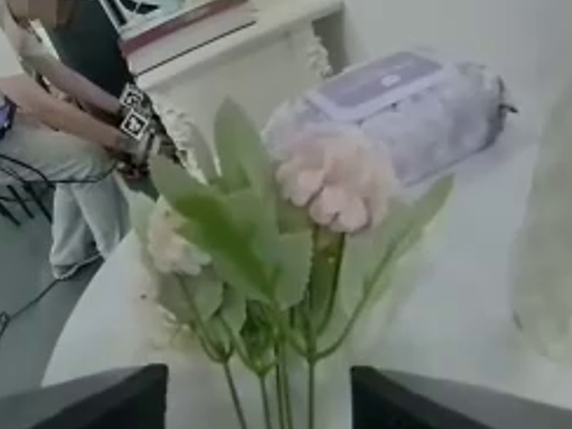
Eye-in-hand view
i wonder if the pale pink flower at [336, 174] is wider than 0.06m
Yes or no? no
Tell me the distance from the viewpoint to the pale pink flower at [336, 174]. 4.3in
